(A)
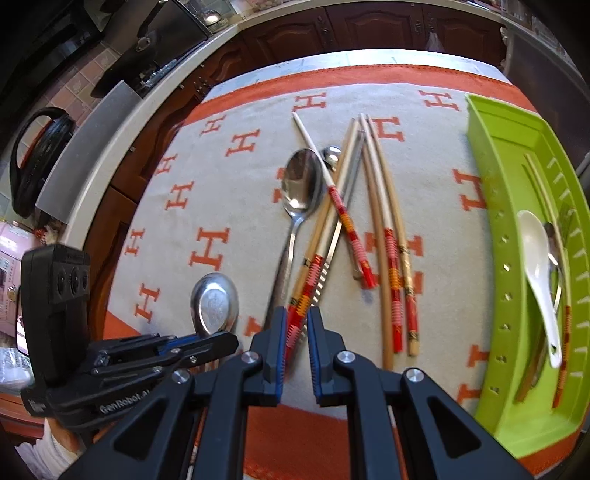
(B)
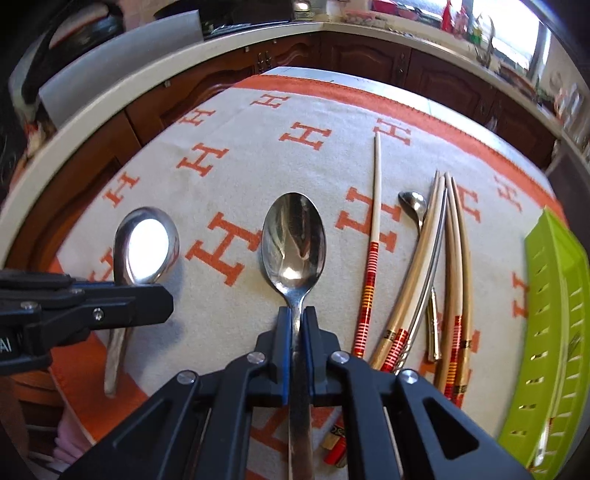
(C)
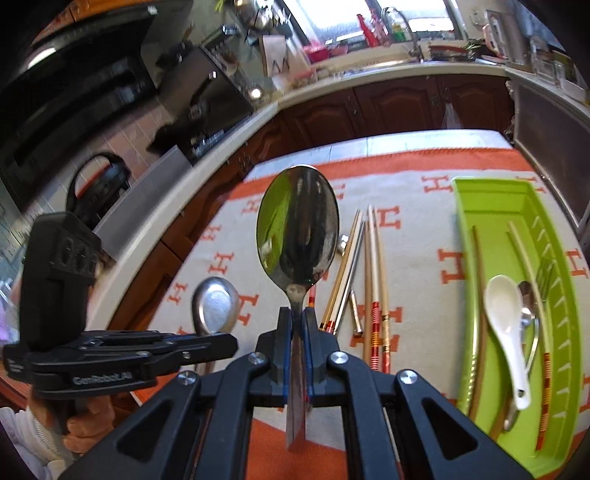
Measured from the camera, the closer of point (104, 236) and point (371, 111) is point (104, 236).
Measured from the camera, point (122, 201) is 40.3 cm away.
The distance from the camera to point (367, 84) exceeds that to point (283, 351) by 60.9 cm.
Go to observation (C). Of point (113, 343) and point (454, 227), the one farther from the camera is point (454, 227).
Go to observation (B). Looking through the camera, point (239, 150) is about 20.7 cm away.
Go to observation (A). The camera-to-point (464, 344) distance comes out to 11.6 cm.
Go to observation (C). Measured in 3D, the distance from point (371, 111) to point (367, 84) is 12.6 cm.
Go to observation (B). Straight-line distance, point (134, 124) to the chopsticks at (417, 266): 43.3 cm.
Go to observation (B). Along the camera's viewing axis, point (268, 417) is 10.1 cm out.
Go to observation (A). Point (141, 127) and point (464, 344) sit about 60.6 cm from each other.
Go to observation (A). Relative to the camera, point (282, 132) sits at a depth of 24.9 cm.
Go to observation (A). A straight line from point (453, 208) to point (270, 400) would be 18.6 cm long.
